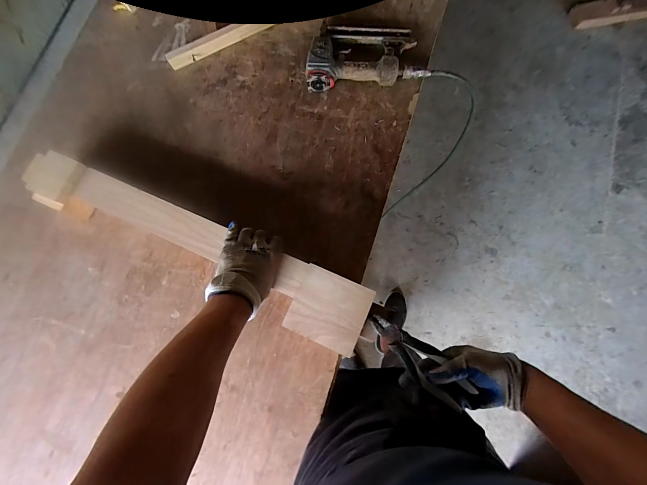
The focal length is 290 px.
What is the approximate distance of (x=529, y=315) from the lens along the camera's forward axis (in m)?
1.212

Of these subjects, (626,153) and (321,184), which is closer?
(321,184)

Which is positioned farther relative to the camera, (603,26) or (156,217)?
(603,26)

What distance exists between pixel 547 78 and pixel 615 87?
11.49 inches

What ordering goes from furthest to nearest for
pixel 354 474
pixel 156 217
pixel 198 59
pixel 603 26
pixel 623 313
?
pixel 603 26, pixel 623 313, pixel 198 59, pixel 156 217, pixel 354 474

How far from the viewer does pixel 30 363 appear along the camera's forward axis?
0.566 metres

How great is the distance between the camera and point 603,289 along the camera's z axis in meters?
1.175

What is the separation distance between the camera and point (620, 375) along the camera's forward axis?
3.705 feet

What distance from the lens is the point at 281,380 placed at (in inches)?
21.15

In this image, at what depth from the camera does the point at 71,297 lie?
58.0 centimetres

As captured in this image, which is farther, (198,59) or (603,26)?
(603,26)

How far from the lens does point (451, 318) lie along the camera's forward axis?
48.74 inches

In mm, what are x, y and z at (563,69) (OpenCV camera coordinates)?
(1123, -809, 1348)

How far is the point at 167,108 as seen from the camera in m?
0.642

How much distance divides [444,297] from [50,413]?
1.274 metres

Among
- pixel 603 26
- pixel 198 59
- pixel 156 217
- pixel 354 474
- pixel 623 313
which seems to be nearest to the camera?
pixel 354 474

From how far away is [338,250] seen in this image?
1.897ft

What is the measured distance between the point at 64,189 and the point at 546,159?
1.678m

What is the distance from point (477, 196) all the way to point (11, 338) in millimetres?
1573

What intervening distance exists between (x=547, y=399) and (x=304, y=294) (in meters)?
0.357

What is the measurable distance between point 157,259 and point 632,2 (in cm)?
218.0

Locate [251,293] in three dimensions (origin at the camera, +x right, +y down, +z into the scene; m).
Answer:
(-0.105, 0.074, 0.421)

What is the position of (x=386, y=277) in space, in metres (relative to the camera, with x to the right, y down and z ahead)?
(0.281, 0.158, 1.291)
